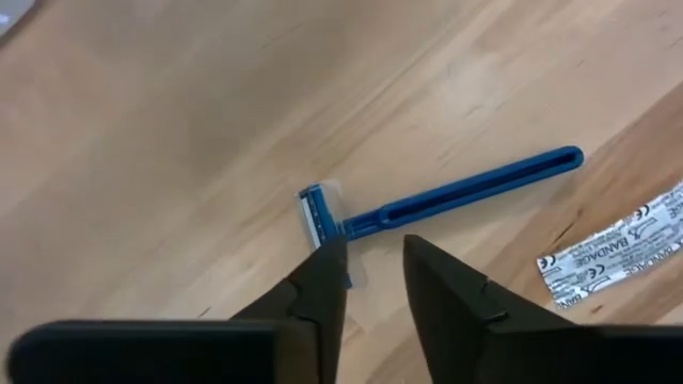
Q: what's the real distance the blue razor at <448, 192> to the spot at pixel <43, 29>
(Unit: meters) Number only.
A: 0.166
Q: Which one is less deep in the scene, the spot at pixel <116, 128> or the spot at pixel <378, 332>?
A: spot at pixel <116, 128>
Q: Estimate the distance from the camera to the blue razor at <448, 192>. (Unit: meters) Number only.
A: 0.142
Q: What's the depth of the spot at pixel <43, 29> in this frame? (Unit: meters) Number only.
A: 0.126
Q: Estimate the camera's range to the spot at pixel <278, 70>. (Unit: meters) Number only.
A: 0.134
Q: Check whether the distance from the camera to the spot at pixel <637, 76> exceeds 0.2 metres. Yes or no?
A: No.
